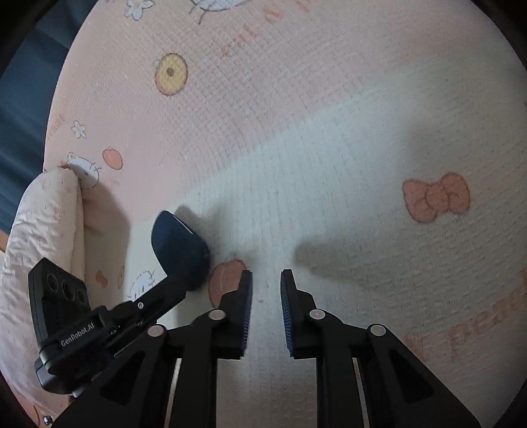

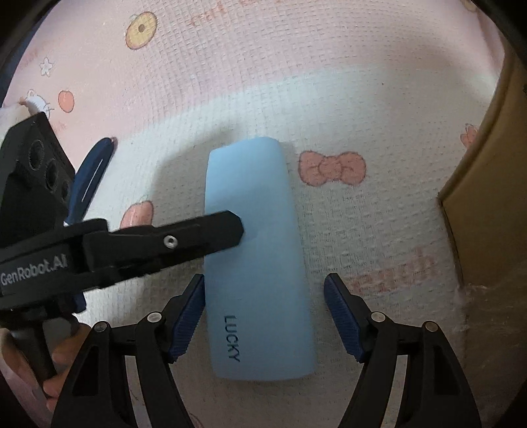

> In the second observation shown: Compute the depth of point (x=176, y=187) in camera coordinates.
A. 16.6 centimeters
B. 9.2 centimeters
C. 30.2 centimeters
A.
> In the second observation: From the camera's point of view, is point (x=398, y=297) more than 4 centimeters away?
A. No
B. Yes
B.
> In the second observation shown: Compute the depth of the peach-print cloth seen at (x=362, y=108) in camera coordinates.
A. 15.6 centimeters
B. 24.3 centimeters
A.
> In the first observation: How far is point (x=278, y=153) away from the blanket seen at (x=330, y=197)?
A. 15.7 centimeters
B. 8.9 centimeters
B.
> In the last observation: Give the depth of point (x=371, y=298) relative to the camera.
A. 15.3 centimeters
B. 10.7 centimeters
B.
